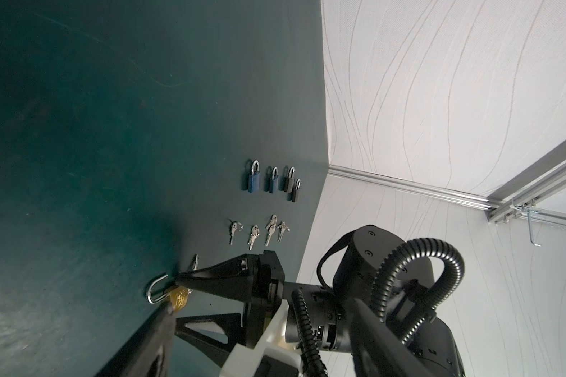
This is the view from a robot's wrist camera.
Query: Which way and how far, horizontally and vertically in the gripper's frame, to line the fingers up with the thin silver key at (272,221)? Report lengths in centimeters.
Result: right: 3.0, down: 19.9
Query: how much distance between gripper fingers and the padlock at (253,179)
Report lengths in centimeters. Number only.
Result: 25.4
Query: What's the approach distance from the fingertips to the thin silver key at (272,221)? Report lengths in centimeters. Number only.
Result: 32.9
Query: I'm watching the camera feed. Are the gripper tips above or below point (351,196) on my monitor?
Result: below
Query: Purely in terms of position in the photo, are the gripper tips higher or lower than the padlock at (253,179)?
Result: lower
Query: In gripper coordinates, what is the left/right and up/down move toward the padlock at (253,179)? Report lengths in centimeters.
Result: left: 0.5, down: 6.9
